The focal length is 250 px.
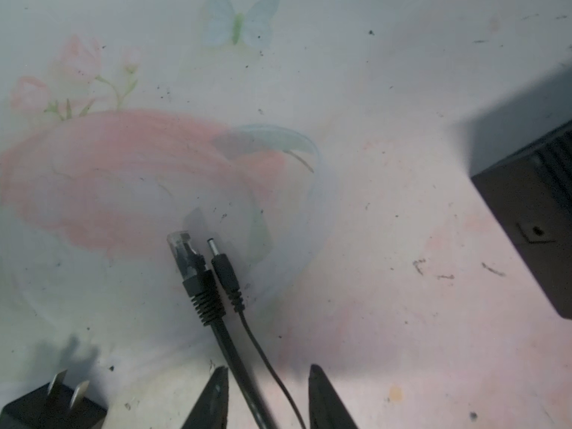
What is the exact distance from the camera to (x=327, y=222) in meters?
0.127

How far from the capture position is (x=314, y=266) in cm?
12.4

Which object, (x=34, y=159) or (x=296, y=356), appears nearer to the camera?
(x=296, y=356)

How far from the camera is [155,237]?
12.9 centimetres

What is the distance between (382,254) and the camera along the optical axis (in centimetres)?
12.4

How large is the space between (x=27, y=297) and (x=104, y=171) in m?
0.079

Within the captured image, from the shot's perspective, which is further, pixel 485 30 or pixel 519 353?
pixel 485 30

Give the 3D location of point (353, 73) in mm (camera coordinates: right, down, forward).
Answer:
(34, -67, 137)

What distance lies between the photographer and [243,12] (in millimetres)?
145

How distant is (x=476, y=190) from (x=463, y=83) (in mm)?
49

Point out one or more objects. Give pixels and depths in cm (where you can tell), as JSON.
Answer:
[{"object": "clear-tipped network plug", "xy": [183, 250]}, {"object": "barrel plug", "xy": [223, 264], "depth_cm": 12.0}]

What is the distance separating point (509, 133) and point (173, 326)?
0.184m

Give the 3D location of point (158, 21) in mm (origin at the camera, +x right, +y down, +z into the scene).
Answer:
(-74, -104, 147)

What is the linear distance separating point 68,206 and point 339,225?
150 millimetres

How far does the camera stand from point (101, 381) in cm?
11.9

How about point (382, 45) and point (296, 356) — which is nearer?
point (296, 356)

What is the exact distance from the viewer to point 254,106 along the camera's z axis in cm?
13.7

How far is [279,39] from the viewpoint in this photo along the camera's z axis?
0.465 feet
